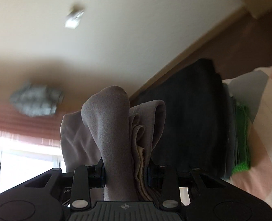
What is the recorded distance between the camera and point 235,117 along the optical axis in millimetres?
310

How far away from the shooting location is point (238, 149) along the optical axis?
28.3 cm

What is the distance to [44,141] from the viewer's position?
1.620 m

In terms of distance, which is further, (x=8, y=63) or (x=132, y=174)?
(x=8, y=63)

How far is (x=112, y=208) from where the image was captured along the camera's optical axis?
0.051 m

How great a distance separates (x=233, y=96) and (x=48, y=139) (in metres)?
1.877

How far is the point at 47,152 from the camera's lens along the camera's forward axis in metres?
2.230

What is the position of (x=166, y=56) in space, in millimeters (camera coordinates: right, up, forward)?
(287, 500, 1326)

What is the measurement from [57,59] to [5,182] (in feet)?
7.706

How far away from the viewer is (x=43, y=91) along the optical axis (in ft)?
4.681

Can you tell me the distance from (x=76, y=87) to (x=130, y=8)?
117.9cm

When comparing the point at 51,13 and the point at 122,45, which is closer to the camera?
the point at 51,13

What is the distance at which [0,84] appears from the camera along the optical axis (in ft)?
4.834

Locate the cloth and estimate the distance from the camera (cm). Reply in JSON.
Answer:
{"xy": [110, 129], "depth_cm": 10.1}

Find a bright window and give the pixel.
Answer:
(17, 166)

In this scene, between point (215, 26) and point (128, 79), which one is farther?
point (128, 79)

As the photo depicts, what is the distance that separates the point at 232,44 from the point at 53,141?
2.079 metres

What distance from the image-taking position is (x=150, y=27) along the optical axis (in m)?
1.048

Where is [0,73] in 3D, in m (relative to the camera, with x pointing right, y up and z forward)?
(-1.682, 0.525, 1.298)
